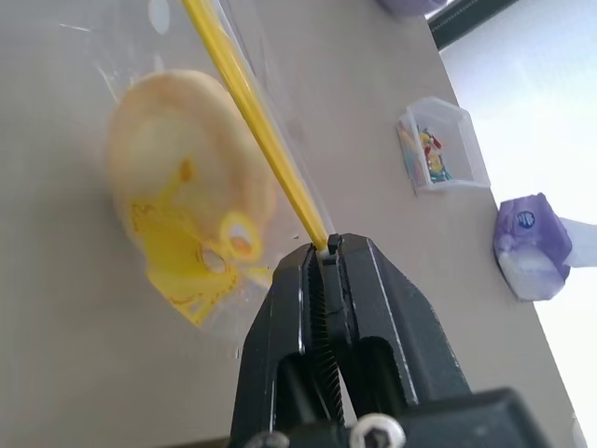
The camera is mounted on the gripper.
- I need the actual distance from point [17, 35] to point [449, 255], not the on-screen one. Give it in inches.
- Approximately 16.5 in
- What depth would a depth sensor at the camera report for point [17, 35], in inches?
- Approximately 7.0 in
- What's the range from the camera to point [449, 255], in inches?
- Approximately 16.7 in
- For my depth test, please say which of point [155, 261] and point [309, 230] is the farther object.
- Point [155, 261]
